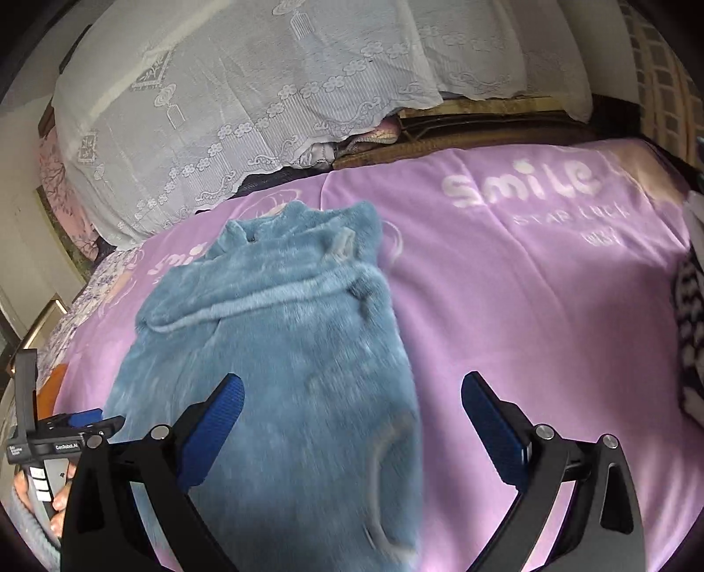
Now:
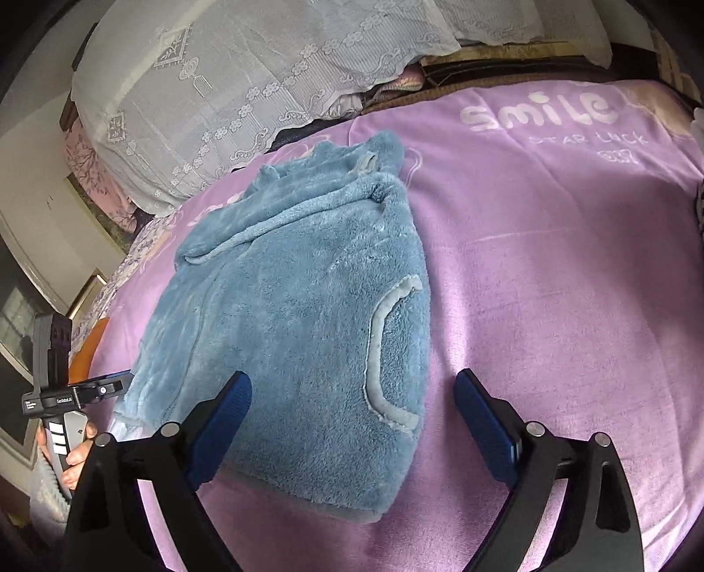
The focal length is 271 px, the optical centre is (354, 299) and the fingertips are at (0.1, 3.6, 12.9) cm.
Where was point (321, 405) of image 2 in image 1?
[323, 538]
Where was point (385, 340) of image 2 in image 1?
[382, 485]
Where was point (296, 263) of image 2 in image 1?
[272, 369]
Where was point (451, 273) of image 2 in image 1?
[443, 401]
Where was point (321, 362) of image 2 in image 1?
[316, 494]
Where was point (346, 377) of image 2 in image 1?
[345, 516]
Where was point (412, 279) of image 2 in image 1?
[405, 418]
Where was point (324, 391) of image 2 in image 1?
[324, 525]
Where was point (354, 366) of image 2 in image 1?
[353, 507]
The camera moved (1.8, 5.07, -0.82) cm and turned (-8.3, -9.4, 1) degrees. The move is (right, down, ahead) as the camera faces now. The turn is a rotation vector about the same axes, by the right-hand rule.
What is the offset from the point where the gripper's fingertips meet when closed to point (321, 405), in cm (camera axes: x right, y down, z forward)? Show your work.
Same point in image 1: (323, 538)
Lens distortion: too large to triangulate
Depth ≈ 11.1 cm
Right of the camera ≈ -1.5 cm
Down from the camera ≈ 4.6 cm
From the fingertips = (right, down, depth) - fingertips = (-1.5, 4.6, 11.1) - (0.1, 3.6, 12.9) = (-1.6, 1.0, -1.8) cm
Would closing now pinch that exact spot? yes
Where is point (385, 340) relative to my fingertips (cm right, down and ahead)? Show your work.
Same point in image 1: (382, 485)
Lens distortion: too large to triangulate
Depth ≈ 11.8 cm
Right of the camera = (x - centre x) * depth / focal length = (385 - 354) * 11.8 / 271 = 1.3 cm
Down from the camera = (y - centre y) * depth / focal length = (340 - 299) * 11.8 / 271 = 1.8 cm
From the fingertips = (right, down, depth) - fingertips = (1.3, 1.8, 11.8) - (0.1, 3.6, 12.9) = (1.2, -1.8, -1.1) cm
Would closing now pinch that exact spot? no
